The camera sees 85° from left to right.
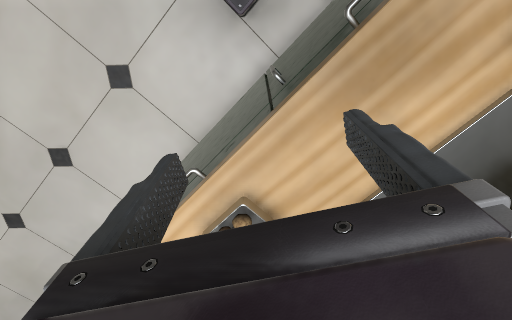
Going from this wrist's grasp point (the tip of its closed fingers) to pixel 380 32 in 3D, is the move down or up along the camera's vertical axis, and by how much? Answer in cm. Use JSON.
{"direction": "up", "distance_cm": 20.0}

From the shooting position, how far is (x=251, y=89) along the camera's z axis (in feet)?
3.927

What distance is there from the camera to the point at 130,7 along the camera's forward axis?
1.230 meters

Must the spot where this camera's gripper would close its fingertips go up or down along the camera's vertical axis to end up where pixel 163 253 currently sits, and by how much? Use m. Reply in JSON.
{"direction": "down", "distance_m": 0.033}

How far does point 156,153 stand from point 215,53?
2.050 ft

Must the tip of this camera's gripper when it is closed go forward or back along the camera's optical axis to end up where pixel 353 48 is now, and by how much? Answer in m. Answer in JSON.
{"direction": "forward", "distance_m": 0.275}

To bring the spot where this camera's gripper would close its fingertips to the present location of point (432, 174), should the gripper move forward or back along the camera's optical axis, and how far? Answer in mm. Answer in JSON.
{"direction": "back", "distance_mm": 93}

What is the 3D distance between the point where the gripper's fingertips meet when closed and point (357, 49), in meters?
0.367

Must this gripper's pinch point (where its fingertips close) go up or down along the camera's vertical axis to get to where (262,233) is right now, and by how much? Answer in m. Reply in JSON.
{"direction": "down", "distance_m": 0.026}

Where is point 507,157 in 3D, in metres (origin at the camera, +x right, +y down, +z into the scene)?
(0.476, -0.005, 0.525)

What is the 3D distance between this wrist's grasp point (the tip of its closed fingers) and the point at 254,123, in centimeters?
50.6

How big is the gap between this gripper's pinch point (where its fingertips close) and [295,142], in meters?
0.354

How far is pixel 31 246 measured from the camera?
1804 millimetres

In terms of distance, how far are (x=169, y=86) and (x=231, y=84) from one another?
30.7 cm

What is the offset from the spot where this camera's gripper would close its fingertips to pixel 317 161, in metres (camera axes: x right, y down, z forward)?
(0.118, 0.010, 0.362)

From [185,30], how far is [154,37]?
14.9 cm

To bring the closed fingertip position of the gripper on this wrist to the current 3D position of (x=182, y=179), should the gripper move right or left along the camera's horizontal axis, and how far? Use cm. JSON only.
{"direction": "left", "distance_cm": 5.2}

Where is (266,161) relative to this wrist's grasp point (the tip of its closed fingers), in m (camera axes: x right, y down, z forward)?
(0.017, 0.010, 0.363)

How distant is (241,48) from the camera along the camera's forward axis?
4.259ft

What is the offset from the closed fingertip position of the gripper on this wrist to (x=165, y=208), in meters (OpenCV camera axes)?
(-0.053, 0.034, -0.034)
